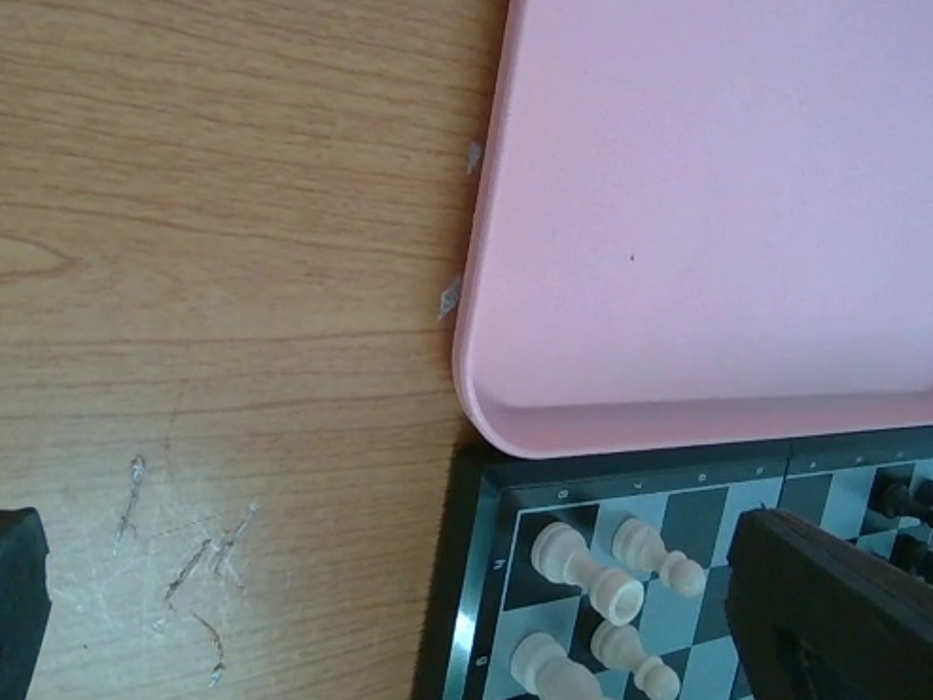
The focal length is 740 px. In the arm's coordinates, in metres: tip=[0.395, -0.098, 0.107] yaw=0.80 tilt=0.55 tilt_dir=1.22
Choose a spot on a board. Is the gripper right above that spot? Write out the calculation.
Board: pixel (492, 598)
Spot straight below the gripper: (196, 360)
Error right in the image ≈ 0.077 m
Error up in the image ≈ -0.081 m
Image right, in the arm's axes = (cos(yaw), sin(yaw)) = (cos(0.80), sin(0.80)) = (0.697, 0.717)
Image up, in the arm's axes = (-sin(yaw), cos(yaw)) = (-0.717, 0.697)
Move = error right × image right + error up × image up = 0.077 × (0.697, 0.717) + (-0.081) × (-0.717, 0.697) = (0.112, -0.001) m
New position = tip + move = (0.395, -0.098) + (0.112, -0.001) = (0.507, -0.099) m
Length of the move = √(0.112² + (-0.001)²) = 0.112 m
Lined up (within 0.02 m)? 0.112 ≥ 0.02, so no
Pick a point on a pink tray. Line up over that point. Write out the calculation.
Pink tray: pixel (733, 243)
Spot straight below the gripper: (196, 360)
Error right in the image ≈ 0.183 m
Error up in the image ≈ 0.015 m
Image right, in the arm's axes = (cos(yaw), sin(yaw)) = (cos(0.80), sin(0.80)) = (0.697, 0.717)
Image up, in the arm's axes = (-sin(yaw), cos(yaw)) = (-0.717, 0.697)
Move = error right × image right + error up × image up = 0.183 × (0.697, 0.717) + 0.015 × (-0.717, 0.697) = (0.117, 0.142) m
New position = tip + move = (0.395, -0.098) + (0.117, 0.142) = (0.512, 0.044) m
Length of the move = √(0.117² + 0.142²) = 0.184 m
Lined up already (within 0.02 m)? 0.184 ≥ 0.02, so no
